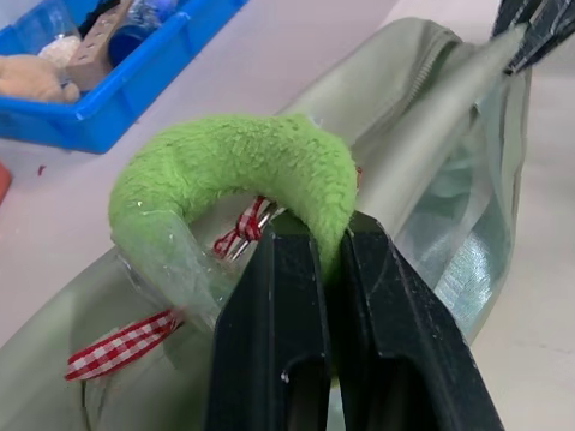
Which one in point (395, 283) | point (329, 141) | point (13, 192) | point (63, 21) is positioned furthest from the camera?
point (63, 21)

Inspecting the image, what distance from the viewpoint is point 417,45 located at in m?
0.177

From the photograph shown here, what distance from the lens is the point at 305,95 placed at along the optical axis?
16.2 centimetres

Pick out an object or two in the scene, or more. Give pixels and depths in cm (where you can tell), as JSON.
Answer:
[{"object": "green plush keychain", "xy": [235, 178], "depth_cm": 10.4}, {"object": "red-checked ribbon", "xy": [115, 341]}]

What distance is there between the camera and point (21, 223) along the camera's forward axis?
39.5 centimetres

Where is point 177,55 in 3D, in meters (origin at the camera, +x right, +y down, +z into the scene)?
(-0.118, -0.171, 0.497)

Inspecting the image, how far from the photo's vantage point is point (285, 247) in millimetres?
76

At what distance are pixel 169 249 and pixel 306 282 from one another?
40mm

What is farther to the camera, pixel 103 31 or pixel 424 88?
pixel 103 31

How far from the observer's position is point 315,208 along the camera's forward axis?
8.4cm

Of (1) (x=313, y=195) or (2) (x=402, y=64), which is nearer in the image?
(1) (x=313, y=195)

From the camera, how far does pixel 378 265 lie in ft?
0.235

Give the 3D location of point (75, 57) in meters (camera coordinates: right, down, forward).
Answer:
(-0.235, -0.176, 0.508)

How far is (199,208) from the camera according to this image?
0.108 metres

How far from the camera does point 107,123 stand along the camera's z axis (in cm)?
42.4

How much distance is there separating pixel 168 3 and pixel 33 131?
0.234 metres
